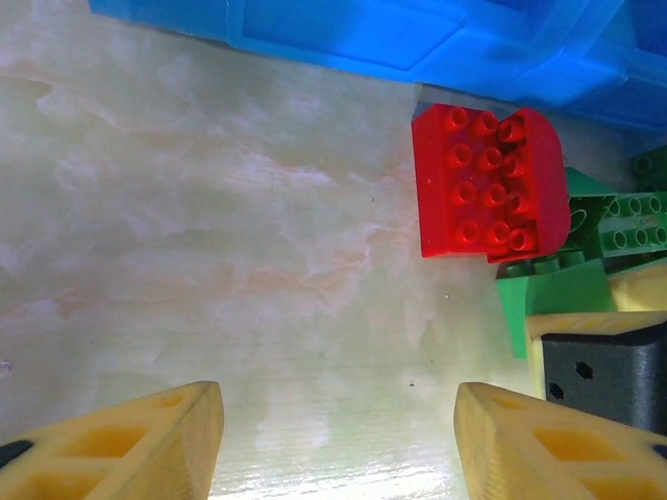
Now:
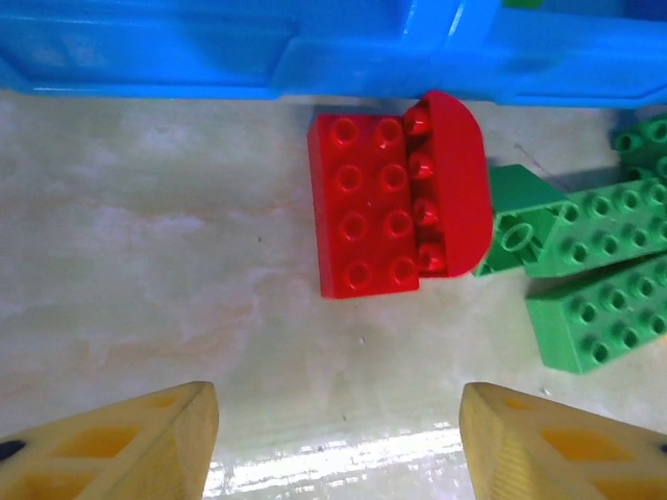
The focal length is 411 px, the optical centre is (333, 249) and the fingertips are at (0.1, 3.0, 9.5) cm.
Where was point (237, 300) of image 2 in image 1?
[353, 248]
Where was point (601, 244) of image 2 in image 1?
[635, 235]
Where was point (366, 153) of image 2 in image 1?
[473, 137]
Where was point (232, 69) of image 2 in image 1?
[396, 50]
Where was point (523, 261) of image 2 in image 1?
[575, 243]
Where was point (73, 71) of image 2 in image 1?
[277, 31]
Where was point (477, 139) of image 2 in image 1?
[557, 142]
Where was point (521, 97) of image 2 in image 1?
[581, 112]
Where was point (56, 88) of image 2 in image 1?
[254, 44]
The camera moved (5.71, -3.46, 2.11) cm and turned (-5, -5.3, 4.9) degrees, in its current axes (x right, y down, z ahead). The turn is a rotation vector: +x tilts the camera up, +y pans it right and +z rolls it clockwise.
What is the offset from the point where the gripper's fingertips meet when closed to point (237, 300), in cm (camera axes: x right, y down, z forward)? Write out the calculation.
Match in image 1: (353, 248)
Lens distortion: small
Without the rotation = (353, 248) rotated by (5, 5.3, -4.9) degrees = (390, 209)
Shift in x = 390 - 237 = 153 px
Pixels from centre = 390 - 333 = 57 px
Depth = (focal length * move right - pixels from centre * move ahead) / shift = (411 * 5.71 - 57 * 2.11) / 153 = (2346.81 - 120.27) / 153 = 2226.54 / 153 = 14.6 cm
Right of the camera = (x - centre x) * depth / focal length = (237 - 333) * 14.6 / 411 = -3.4 cm
Down from the camera = (y - centre y) * depth / focal length = (300 - 249) * 14.6 / 411 = 1.8 cm
Offset = (right, down, depth) - fingertips = (-3.4, 1.8, 14.6) - (0.1, 3.0, 9.5) = (-3.5, -1.2, 5.1) cm
Between the fingers? no
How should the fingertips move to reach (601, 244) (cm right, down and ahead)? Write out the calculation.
Match in image 1: (635, 235)
Lens distortion: small
Without the rotation = (635, 235) rotated by (5, 5.3, -4.9) degrees = (697, 167)
Shift in x = 697 - 601 = 96 px
Pixels from centre = 697 - 333 = 364 px
Depth = (focal length * move right - pixels from centre * move ahead) / shift = (411 * 5.71 - 364 * 2.11) / 96 = (2346.81 - 768.04) / 96 = 1578.77 / 96 = 16.4 cm
Right of the camera = (x - centre x) * depth / focal length = (601 - 333) * 16.4 / 411 = 10.7 cm
Down from the camera = (y - centre y) * depth / focal length = (244 - 249) * 16.4 / 411 = -0.2 cm
Offset = (right, down, depth) - fingertips = (10.7, -0.2, 16.4) - (0.1, 3.0, 9.5) = (10.6, -3.2, 6.9) cm
Between the fingers? no
